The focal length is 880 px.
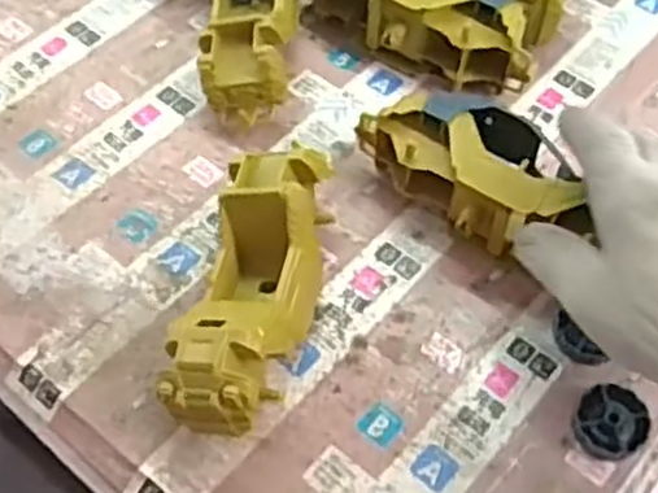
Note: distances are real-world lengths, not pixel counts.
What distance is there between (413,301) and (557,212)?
0.312ft

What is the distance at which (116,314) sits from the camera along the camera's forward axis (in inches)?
19.77

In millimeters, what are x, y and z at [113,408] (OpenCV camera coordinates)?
(-115, 86, 473)

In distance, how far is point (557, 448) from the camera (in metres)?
0.460

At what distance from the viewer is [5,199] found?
0.546 metres

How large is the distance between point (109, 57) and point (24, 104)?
0.067 metres

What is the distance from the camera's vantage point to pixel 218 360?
0.423 meters

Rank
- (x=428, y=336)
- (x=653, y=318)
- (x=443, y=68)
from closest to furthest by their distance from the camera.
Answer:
(x=653, y=318), (x=428, y=336), (x=443, y=68)

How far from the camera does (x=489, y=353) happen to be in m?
0.488

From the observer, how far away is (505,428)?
46.4cm

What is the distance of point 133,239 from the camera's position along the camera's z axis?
1.742ft

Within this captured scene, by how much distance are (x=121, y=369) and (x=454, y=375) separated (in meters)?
0.182

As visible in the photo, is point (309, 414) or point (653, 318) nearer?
point (653, 318)

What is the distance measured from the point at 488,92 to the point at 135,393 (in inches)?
11.84

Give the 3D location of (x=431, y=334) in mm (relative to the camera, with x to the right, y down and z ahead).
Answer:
(57, 49, 494)

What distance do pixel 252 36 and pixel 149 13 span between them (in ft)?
0.392

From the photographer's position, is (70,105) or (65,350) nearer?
(65,350)

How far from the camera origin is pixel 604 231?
0.411 meters

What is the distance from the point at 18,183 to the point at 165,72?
126 millimetres

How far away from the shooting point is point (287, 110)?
585 mm

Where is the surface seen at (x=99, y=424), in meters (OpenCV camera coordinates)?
(-0.121, 0.094, 0.469)

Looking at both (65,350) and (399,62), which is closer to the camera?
(65,350)

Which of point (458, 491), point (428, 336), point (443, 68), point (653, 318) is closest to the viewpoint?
point (653, 318)
